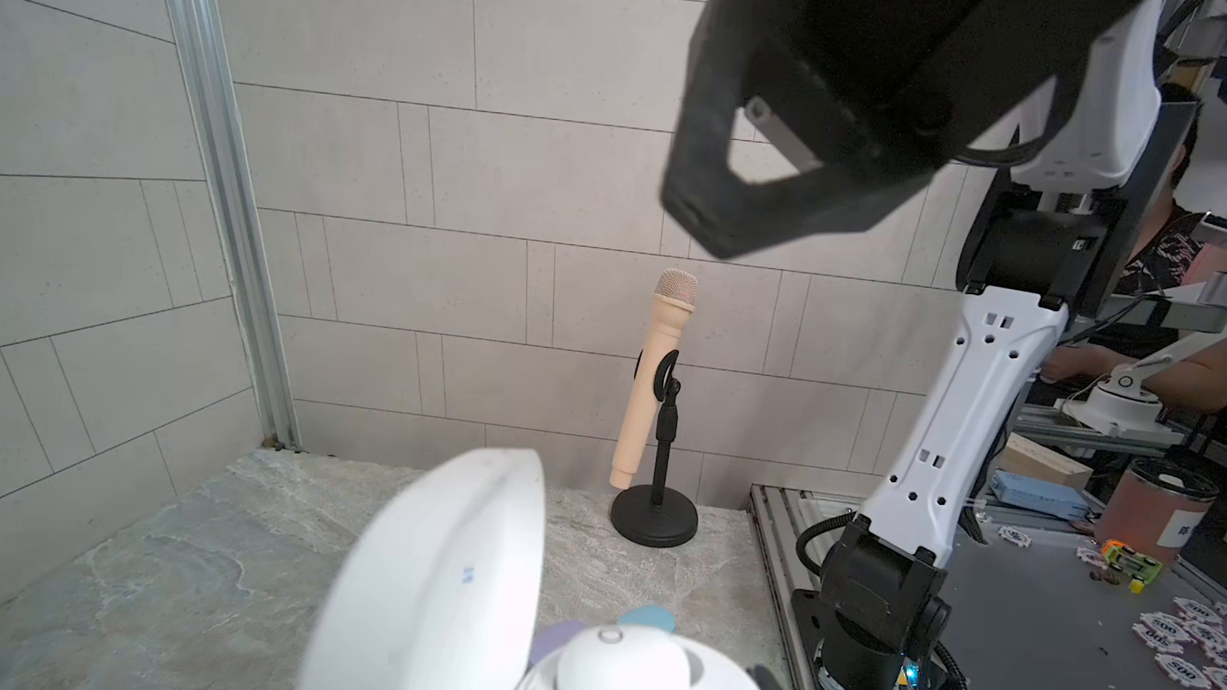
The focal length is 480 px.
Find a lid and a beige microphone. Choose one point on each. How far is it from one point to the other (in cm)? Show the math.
Lid: pixel (1159, 471), depth ≈ 65.7 cm
Beige microphone: pixel (675, 292), depth ≈ 50.3 cm
Difference in the image plane ≈ 70.1 cm
Depth difference = 65.7 - 50.3 = 15.4 cm
Distance = √(difference in the image plane² + depth difference²) = √(70.1² + 15.4²) = 71.8 cm
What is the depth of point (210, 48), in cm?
55.5
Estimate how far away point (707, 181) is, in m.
0.084
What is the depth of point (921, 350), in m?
0.646
